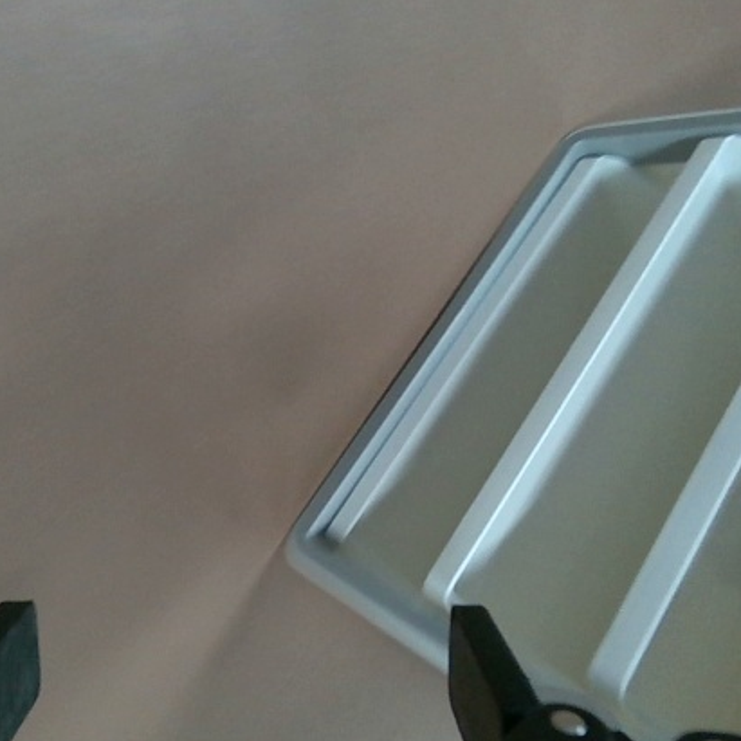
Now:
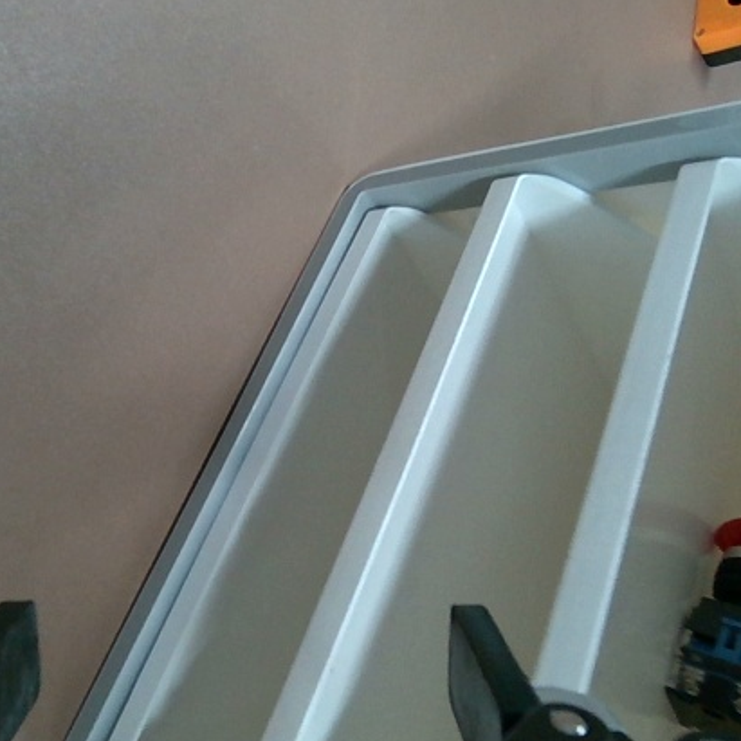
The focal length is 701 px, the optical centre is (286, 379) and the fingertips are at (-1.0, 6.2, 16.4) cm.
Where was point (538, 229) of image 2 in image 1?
[734, 187]
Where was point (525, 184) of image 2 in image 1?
[730, 146]
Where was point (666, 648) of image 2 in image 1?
out of view
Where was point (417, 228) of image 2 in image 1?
[623, 177]
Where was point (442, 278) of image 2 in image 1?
[638, 225]
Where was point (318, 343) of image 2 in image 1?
[519, 268]
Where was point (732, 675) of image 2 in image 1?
out of view
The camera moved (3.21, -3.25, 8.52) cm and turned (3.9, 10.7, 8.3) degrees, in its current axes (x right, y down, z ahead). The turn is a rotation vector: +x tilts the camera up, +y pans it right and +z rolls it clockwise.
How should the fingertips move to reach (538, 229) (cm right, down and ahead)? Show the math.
In image 1: (734, 187)
Lens distortion: small, but the point shifts too little to triangulate reliably
Estimated depth ≈ 26.7 cm
Right of the camera = (x − centre x) × depth / focal length = (538 − 286) × 26.7 / 701 = 9.6 cm
Down from the camera = (y − centre y) × depth / focal length = (229 − 379) × 26.7 / 701 = -5.7 cm
Offset = (right, down, depth) − fingertips = (9.6, -5.7, 26.7) − (-1.0, 6.2, 16.4) = (10.6, -11.9, 10.3) cm
Between the fingers? no
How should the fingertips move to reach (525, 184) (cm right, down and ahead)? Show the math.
In image 1: (730, 146)
Lens distortion: small, but the point shifts too little to triangulate reliably
Estimated depth ≈ 26.0 cm
Right of the camera = (x − centre x) × depth / focal length = (525 − 286) × 26.0 / 701 = 8.9 cm
Down from the camera = (y − centre y) × depth / focal length = (184 − 379) × 26.0 / 701 = -7.2 cm
Offset = (right, down, depth) − fingertips = (8.9, -7.2, 26.0) − (-1.0, 6.2, 16.4) = (9.9, -13.4, 9.6) cm
Between the fingers? no
